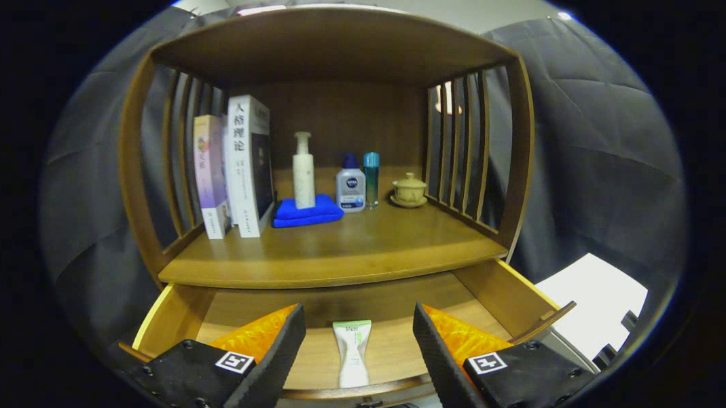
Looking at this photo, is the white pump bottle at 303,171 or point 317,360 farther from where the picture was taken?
The white pump bottle at 303,171.

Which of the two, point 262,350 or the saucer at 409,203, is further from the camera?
The saucer at 409,203.

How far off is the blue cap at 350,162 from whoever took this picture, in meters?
Approximately 0.440 m.

